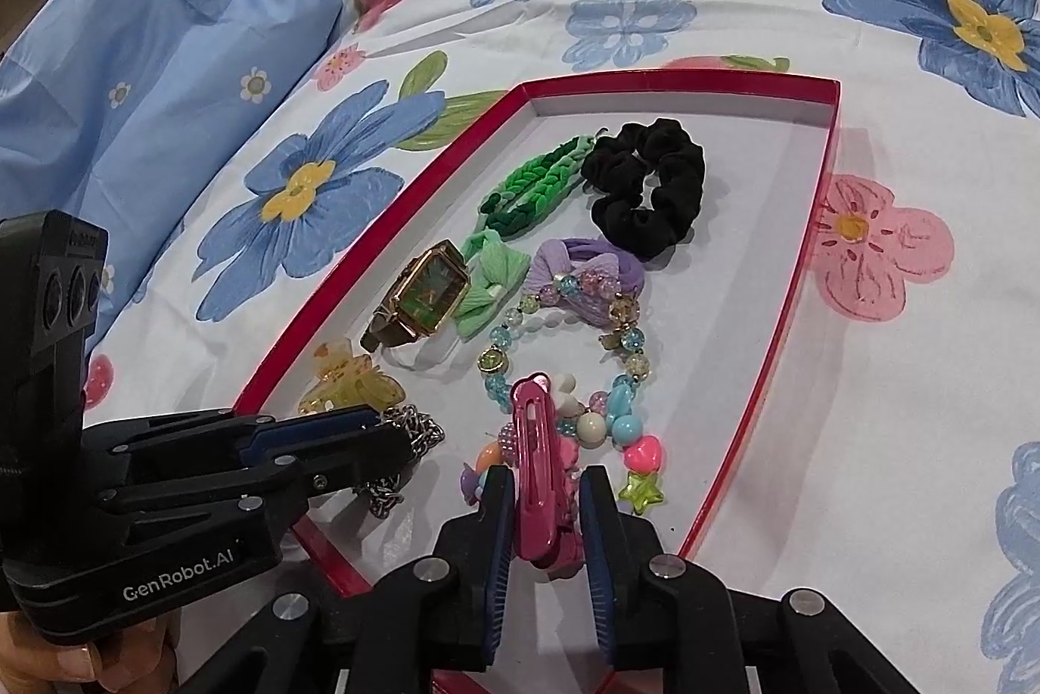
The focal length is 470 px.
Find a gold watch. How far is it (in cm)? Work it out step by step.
Position in the image: (427, 294)
Edge pixels: (381, 347), (459, 251)
Span in pixels = √((459 − 381)² + (347 − 251)²) = 124 px
Actual span ≈ 5.3 cm
Depth = focal length × actual span ÷ span in pixels = 470 × 5.3 ÷ 124 = 20.1 cm
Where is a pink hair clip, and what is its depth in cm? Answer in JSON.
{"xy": [537, 446], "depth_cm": 13.1}
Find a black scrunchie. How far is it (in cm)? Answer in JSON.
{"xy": [648, 190], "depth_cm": 18.6}
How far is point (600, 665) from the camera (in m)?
0.11
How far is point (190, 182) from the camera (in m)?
0.44
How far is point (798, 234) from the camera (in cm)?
16.1
